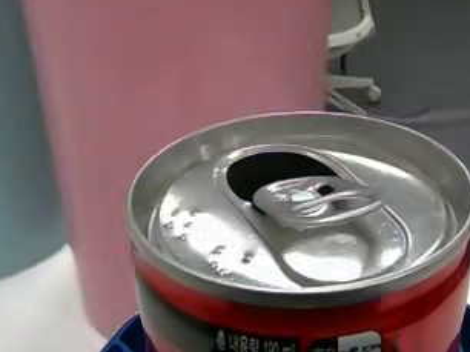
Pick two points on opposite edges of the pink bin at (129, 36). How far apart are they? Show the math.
True size ≈ 14.0 cm
Edge pixels: (50, 130), (325, 72)
Size in the image = sqrt((325 - 50)^2 + (130 - 72)^2) = 281 px
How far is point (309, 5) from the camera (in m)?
0.282
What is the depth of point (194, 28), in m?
0.250
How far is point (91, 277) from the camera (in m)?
0.329
